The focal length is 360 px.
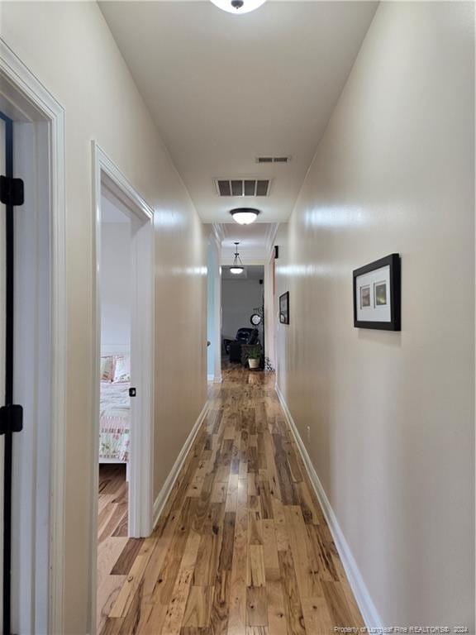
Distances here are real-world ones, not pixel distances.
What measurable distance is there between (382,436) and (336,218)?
130 cm

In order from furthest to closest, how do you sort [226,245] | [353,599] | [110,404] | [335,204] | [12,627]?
[226,245], [110,404], [335,204], [353,599], [12,627]

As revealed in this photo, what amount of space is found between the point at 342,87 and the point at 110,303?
3856 mm

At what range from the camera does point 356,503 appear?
1.79m

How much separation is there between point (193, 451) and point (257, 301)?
32.1 ft

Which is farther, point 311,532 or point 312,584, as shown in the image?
point 311,532

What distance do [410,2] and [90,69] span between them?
1.19m

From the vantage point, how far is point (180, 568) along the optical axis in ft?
6.50

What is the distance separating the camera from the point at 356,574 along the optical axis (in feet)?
5.77

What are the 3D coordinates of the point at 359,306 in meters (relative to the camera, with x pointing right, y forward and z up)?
(0.57, 1.69, 0.05)

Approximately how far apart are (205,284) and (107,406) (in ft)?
8.18

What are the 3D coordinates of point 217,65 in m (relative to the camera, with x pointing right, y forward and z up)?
(-0.10, 1.85, 1.30)

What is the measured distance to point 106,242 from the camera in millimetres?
4996

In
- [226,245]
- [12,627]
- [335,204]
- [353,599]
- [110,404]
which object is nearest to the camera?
[12,627]

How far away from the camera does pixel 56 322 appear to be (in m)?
1.16

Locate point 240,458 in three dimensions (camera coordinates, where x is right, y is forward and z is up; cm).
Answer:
(3, 359, -141)

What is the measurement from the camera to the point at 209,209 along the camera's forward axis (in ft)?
14.3

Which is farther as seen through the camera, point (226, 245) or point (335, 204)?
point (226, 245)

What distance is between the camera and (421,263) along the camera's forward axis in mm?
1116

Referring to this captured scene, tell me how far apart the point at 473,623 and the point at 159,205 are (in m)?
2.52

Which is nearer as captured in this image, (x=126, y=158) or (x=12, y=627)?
(x=12, y=627)

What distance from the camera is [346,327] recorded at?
196 centimetres

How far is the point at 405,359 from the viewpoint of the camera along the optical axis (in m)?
1.22
